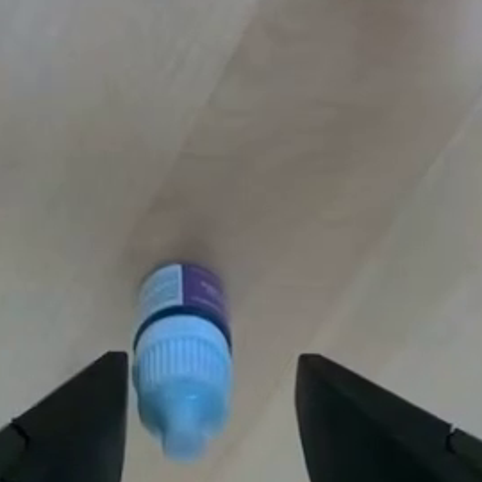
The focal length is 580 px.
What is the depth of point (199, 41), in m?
0.108
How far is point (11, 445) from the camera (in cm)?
6.8
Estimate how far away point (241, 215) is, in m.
0.122
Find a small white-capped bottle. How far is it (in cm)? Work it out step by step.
Pixel: (181, 372)
Edges: (134, 361), (231, 361)
Size in pixels = 231 − 134 = 97 px
True size ≈ 1.7 cm
Distance = focal length × true size / size in pixels = 580 × 1.7 / 97 = 10.2 cm
